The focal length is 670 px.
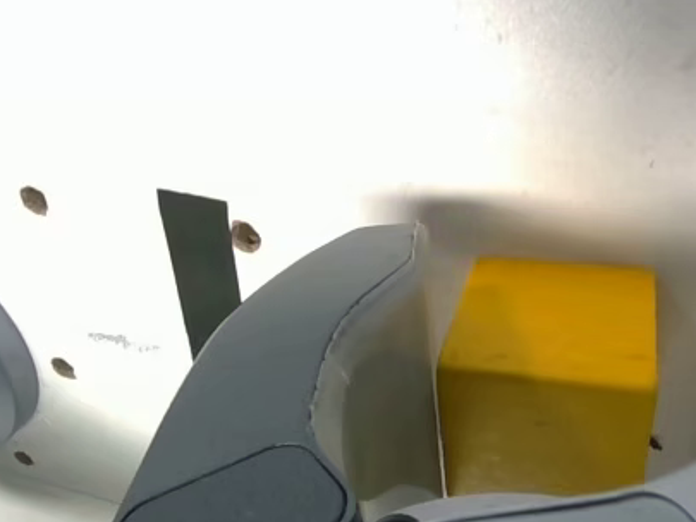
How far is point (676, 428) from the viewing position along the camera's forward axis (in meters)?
0.161

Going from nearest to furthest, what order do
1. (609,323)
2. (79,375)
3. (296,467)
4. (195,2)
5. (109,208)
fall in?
(296,467) < (609,323) < (195,2) < (109,208) < (79,375)

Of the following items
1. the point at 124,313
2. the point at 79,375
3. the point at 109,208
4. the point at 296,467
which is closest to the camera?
the point at 296,467

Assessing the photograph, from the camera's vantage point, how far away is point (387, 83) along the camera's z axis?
141 mm

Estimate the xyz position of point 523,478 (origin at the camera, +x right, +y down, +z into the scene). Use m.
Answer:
(0.034, 0.042, 0.126)

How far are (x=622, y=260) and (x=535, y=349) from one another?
0.124 ft

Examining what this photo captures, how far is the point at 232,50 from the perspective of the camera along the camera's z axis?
150 millimetres

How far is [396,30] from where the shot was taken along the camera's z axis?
0.442ft

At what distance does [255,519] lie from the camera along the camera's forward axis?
6.8 centimetres

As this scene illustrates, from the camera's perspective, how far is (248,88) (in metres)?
0.154

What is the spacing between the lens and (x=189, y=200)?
0.177m

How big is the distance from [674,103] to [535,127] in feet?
0.088

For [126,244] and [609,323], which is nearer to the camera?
[609,323]

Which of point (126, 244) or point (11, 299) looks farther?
point (11, 299)

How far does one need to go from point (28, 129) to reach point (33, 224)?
0.101ft

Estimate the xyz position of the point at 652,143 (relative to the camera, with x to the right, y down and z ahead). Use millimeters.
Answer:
(60, -23, 128)

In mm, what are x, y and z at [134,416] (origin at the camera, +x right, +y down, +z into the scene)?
(-73, 54, 238)

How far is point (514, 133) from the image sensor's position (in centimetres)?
13.7

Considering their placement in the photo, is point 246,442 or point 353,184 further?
point 353,184

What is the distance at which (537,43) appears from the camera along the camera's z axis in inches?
4.96

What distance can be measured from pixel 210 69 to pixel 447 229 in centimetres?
6.4

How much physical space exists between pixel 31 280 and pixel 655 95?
0.604 feet

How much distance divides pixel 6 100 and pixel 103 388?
100mm
